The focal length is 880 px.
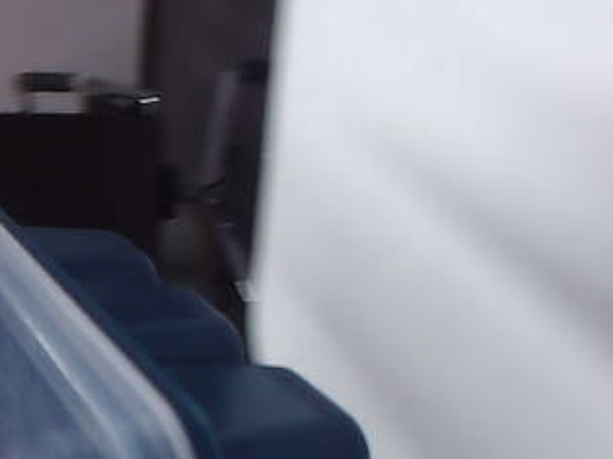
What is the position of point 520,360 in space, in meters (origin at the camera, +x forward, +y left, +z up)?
(0.320, -0.076, -0.047)

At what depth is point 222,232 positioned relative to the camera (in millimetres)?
2480

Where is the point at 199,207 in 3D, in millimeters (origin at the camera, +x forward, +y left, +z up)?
(2538, 309, 65)

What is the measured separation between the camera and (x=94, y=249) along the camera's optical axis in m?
0.168

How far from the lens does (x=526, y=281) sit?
0.315 metres

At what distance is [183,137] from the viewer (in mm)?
3072

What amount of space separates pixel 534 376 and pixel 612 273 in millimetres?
55

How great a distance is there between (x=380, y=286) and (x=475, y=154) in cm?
9.8

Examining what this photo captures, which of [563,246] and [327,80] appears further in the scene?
[327,80]

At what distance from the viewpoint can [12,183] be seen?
6.196 ft

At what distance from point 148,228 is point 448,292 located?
5.629 feet

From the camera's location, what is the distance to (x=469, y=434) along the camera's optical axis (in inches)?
13.80

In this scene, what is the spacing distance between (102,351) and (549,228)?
21.9cm

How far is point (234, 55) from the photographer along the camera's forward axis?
255.3 centimetres

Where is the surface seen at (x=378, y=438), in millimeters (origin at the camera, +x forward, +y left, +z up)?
(420, -34, -99)

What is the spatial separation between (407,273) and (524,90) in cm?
10.7

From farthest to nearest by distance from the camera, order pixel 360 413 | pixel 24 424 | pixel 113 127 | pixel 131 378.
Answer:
pixel 113 127 > pixel 360 413 > pixel 24 424 > pixel 131 378

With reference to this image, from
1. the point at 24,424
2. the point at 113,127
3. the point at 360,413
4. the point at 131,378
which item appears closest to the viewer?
the point at 131,378

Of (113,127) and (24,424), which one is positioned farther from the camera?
(113,127)

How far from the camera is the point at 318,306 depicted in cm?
48.2

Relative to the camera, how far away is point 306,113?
0.489m

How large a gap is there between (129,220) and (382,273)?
165.5cm

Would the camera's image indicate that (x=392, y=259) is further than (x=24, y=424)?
Yes
